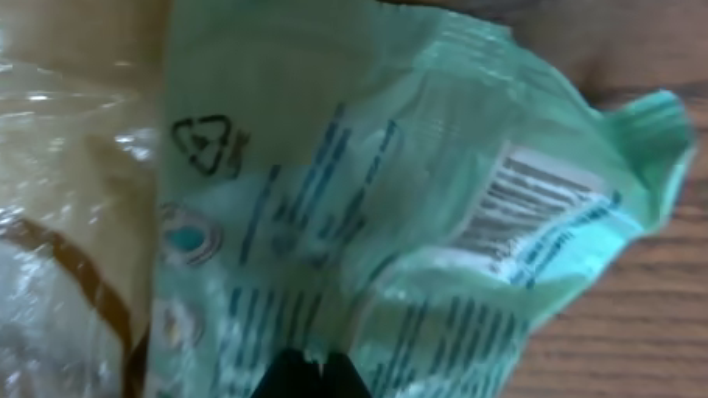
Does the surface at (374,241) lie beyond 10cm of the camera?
no
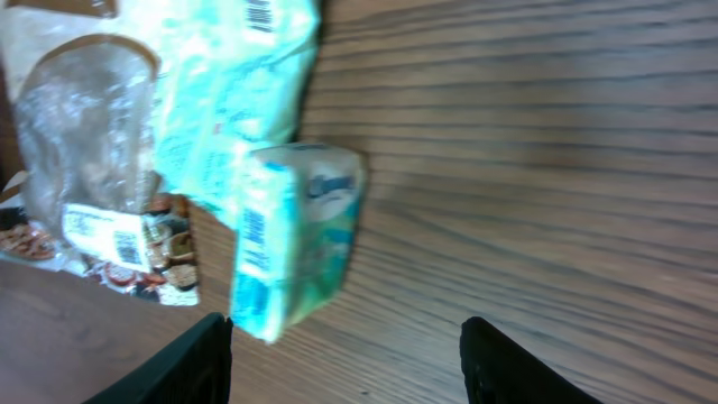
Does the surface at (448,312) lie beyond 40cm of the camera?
no
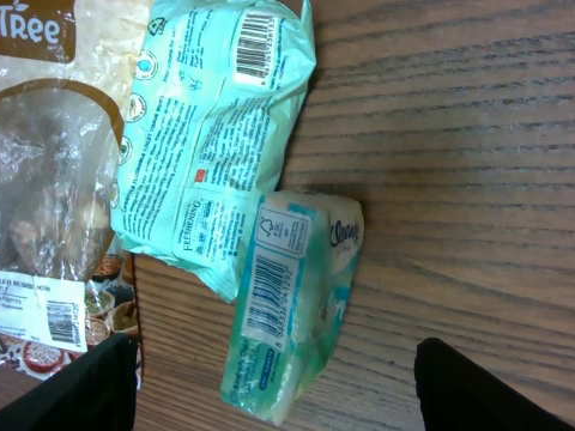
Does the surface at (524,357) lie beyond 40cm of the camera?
no
